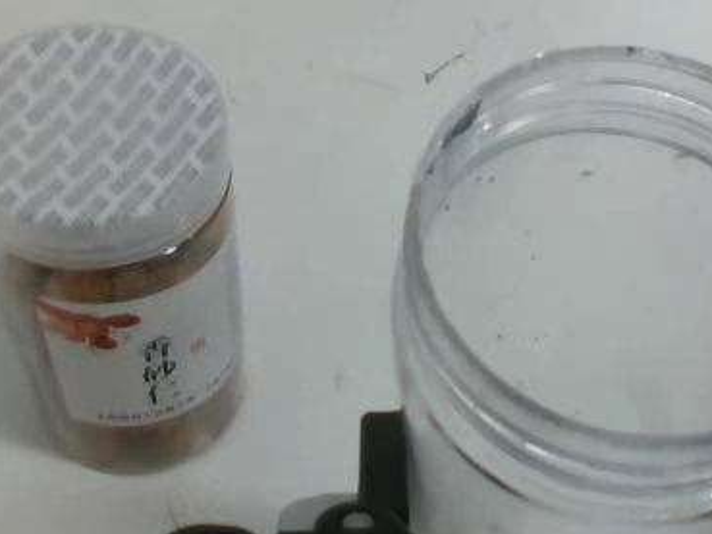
I need the depth offset of the point at (199, 157) relative to the point at (674, 126), please. (in inches) Answer: Estimated 3.4 inches.
How far from the camera would you say the point at (99, 340) is? (in inches) Answer: I'd say 11.4 inches.
What's the camera depth reading for the point at (128, 509)? (in inches) Answer: Looks like 13.5 inches.
